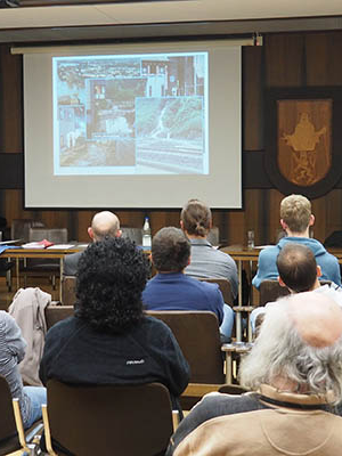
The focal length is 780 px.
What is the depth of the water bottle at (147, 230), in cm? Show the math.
Opposite edges: (146, 216), (146, 248)
Actual span ≈ 30.2 cm
Span in the image = 248 - 216 = 32 px
Distance = focal length · actual span / span in the image = 780 · 30.2 / 32 = 736.1 cm
